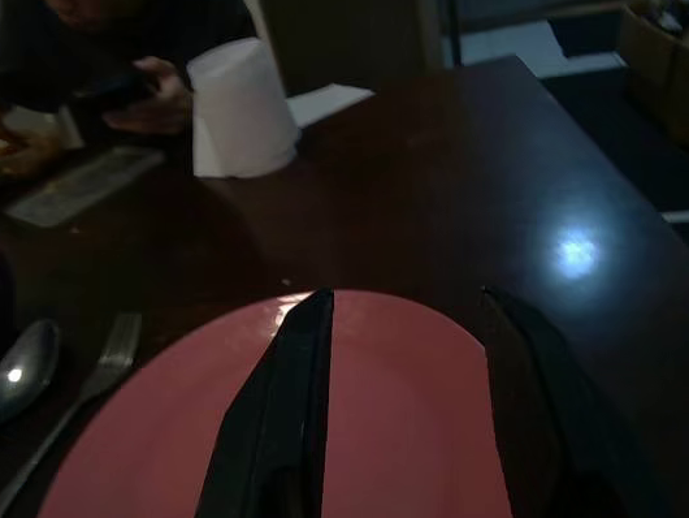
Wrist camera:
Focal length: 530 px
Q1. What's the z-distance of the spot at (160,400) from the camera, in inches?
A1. About 11.0 in

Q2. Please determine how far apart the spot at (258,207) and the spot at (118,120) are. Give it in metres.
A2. About 0.277 m

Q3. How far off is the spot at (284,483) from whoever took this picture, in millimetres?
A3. About 65 mm

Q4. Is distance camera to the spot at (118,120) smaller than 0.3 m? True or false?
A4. False

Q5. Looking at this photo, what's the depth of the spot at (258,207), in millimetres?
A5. About 468 mm

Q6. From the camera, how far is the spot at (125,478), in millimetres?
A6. About 252 mm

